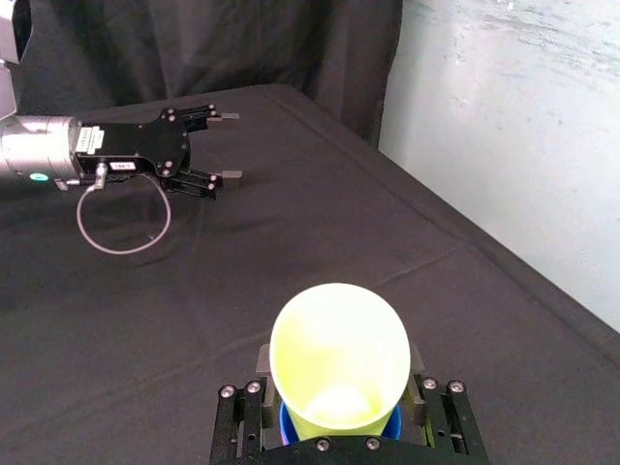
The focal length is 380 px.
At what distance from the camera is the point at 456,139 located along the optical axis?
79.7cm

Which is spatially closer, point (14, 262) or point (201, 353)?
point (201, 353)

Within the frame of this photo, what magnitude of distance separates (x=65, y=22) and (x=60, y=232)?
1.327 ft

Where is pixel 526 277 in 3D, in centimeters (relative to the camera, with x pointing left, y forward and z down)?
(-22.5, 40.1, 4.1)

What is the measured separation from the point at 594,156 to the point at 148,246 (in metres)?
0.633

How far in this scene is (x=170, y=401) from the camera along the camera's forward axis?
0.296 meters

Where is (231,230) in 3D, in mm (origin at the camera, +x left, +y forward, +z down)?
(98, 452, -10)

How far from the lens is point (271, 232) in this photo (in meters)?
0.451

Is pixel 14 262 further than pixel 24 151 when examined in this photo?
Yes

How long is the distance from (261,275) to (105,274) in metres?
0.162

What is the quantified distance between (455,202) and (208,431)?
0.729 m

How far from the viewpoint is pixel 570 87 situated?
1.860 feet

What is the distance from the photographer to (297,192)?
513 millimetres

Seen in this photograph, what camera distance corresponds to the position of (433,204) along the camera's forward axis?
1.628 feet

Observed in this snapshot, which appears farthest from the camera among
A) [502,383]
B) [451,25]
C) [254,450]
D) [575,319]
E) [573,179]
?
[451,25]

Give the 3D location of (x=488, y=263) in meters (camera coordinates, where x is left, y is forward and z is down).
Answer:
(-0.191, 0.416, 0.028)

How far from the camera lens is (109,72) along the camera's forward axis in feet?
2.255

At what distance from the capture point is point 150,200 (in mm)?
493

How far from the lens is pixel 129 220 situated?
0.462m

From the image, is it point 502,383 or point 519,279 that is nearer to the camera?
point 502,383

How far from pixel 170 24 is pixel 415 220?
0.559 m

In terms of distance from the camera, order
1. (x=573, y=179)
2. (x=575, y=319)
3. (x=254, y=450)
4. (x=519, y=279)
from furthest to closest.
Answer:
(x=573, y=179) → (x=519, y=279) → (x=575, y=319) → (x=254, y=450)

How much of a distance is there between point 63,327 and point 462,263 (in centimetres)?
40.1
